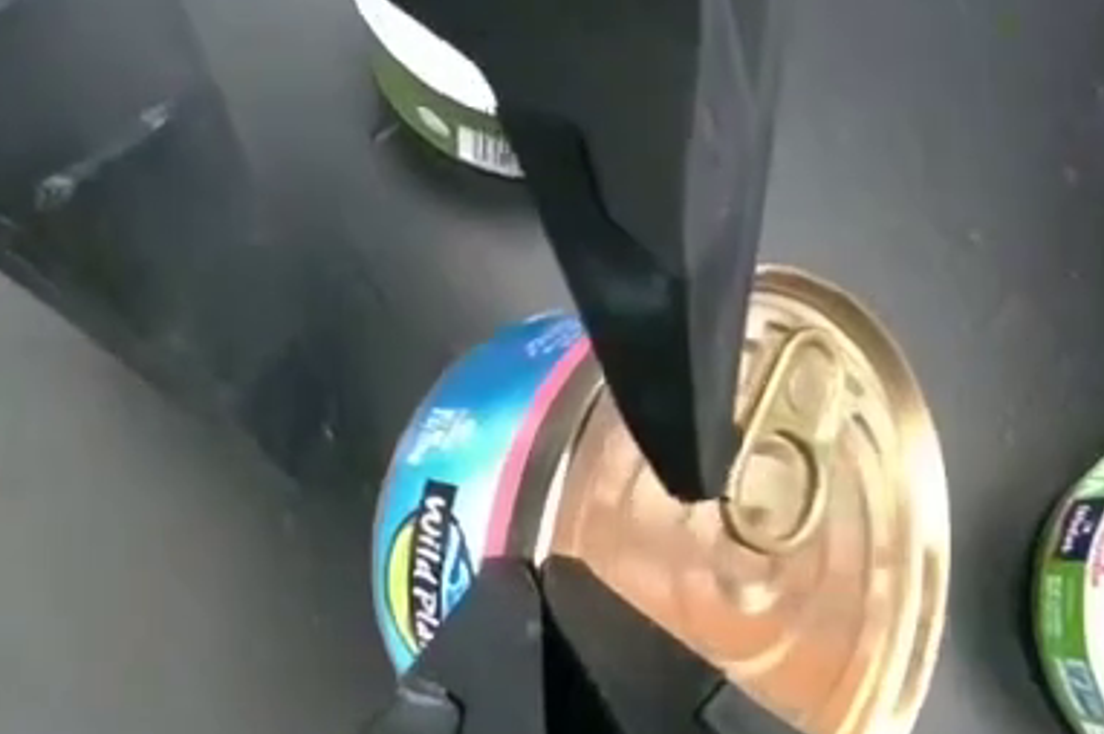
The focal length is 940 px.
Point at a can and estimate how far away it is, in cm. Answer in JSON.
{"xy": [784, 573], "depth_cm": 12.5}
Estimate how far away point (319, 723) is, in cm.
19.6
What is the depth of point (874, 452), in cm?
13.1
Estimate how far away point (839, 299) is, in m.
0.125
